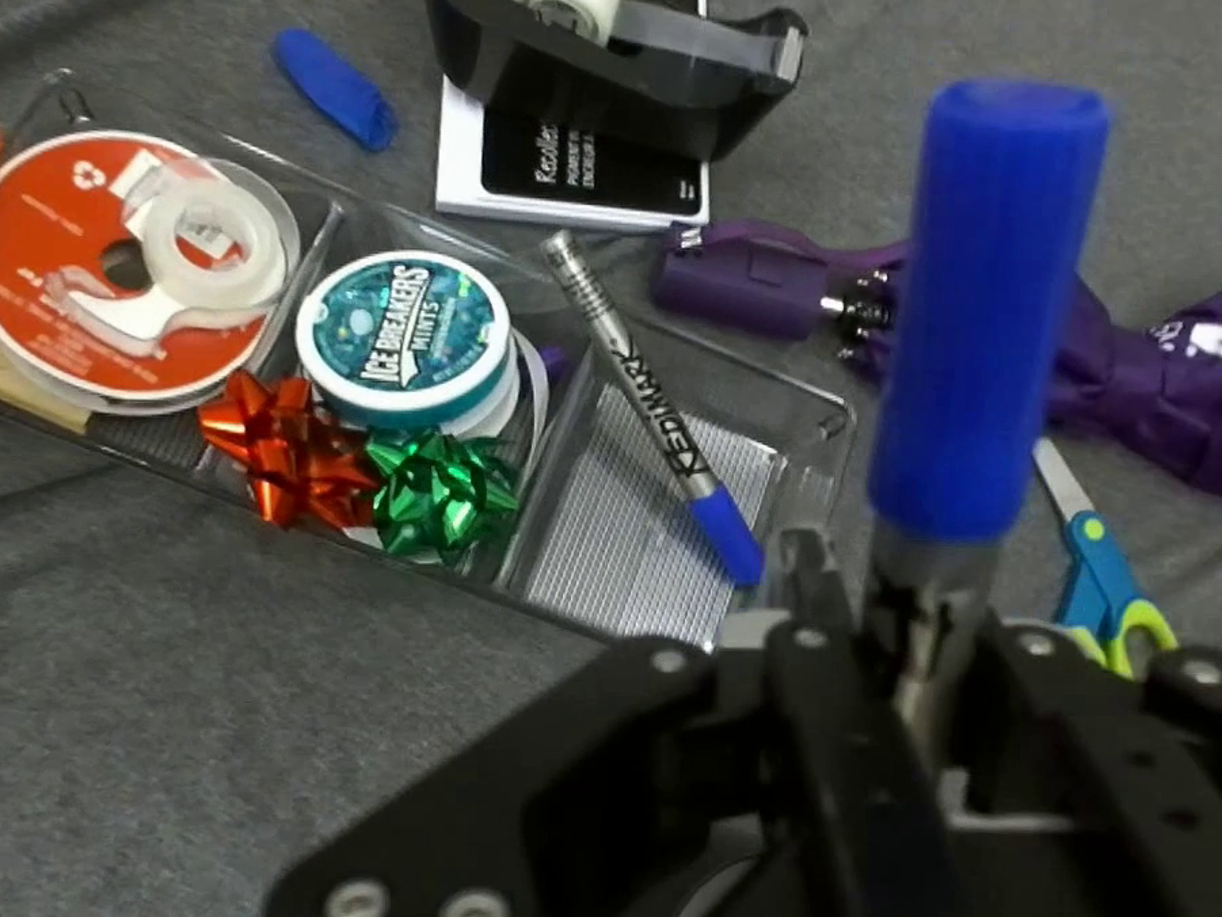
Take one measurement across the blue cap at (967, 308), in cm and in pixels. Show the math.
Actual size: about 1.9 cm
Endpoints: (899, 297), (1065, 324)
Size in pixels = sqrt((1065 - 899)^2 + (324 - 297)^2) = 168 px
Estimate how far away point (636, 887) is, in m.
0.116
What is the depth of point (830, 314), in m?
0.463
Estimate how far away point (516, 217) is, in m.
0.449
